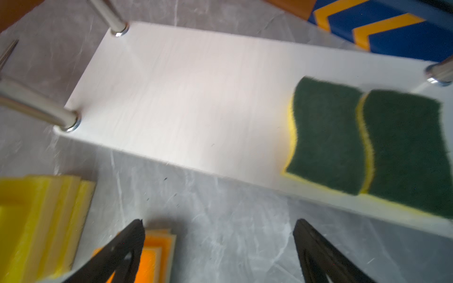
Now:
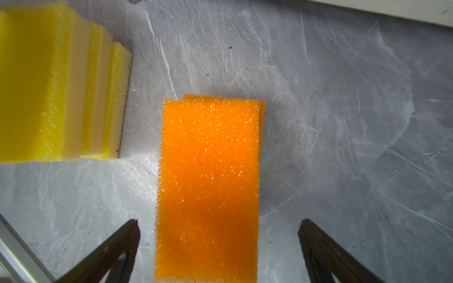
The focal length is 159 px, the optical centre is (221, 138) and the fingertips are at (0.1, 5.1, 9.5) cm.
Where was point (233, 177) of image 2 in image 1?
out of view
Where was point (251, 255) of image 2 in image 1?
out of view
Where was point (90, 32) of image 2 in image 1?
[61, 185]
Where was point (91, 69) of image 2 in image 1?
[56, 212]
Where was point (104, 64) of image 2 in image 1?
[69, 203]
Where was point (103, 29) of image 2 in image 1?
[73, 177]
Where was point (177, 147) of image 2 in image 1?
out of view
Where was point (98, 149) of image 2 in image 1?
[50, 272]
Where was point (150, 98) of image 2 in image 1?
[104, 218]
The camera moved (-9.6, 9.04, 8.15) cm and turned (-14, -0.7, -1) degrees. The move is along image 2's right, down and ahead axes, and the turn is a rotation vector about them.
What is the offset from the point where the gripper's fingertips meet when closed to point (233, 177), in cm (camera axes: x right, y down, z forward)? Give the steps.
In image 1: out of view, so can't triangulate
Estimated depth ≈ 10.5 cm
Right of the camera ≈ 0.7 cm
Down from the camera ≈ 2.4 cm
Offset = (right, down, depth) - fingertips = (0.7, 2.4, 10.5) - (0.1, 5.1, 9.5) = (0.6, -2.7, 1.0) cm
Between the fingers? no
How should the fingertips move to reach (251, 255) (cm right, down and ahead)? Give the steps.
In image 1: out of view, so can't triangulate
Estimated depth ≈ 10.1 cm
Right of the camera ≈ 1.9 cm
Down from the camera ≈ 7.0 cm
Offset = (right, down, depth) - fingertips = (1.9, 7.0, 10.1) - (0.1, 5.1, 9.5) = (1.8, 1.9, 0.6) cm
Between the fingers? no
